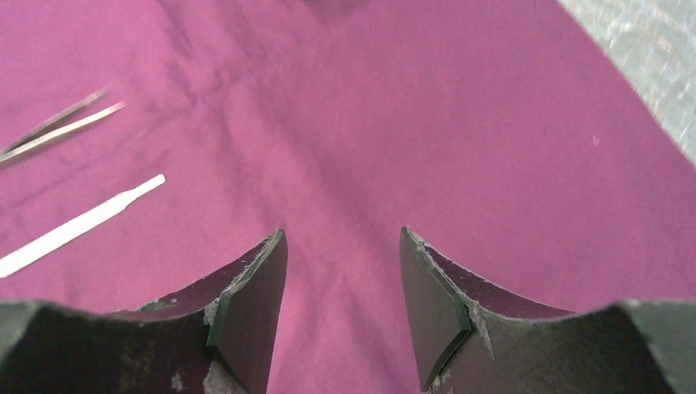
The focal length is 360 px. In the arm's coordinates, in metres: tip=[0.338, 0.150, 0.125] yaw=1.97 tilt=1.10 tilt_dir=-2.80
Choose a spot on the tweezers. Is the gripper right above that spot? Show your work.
Tweezers: pixel (52, 130)
Going straight down, the gripper lands at: (327, 252)
Offset right in the image ≈ -0.204 m
Offset up in the image ≈ 0.088 m
Image right, in the arm's axes = (cos(yaw), sin(yaw)) = (cos(1.97), sin(1.97)) = (-0.389, 0.921)
Image up, in the arm's axes = (-sin(yaw), cos(yaw)) = (-0.921, -0.389)
Move = offset right × image right + offset up × image up = -0.204 × (-0.389, 0.921) + 0.088 × (-0.921, -0.389) = (-0.002, -0.222) m
New position = tip + move = (0.338, 0.150) + (-0.002, -0.222) = (0.336, -0.072) m
Length of the move = √((-0.002)² + (-0.222)²) = 0.222 m
Lined up (within 0.02 m)? 0.222 ≥ 0.02, so no
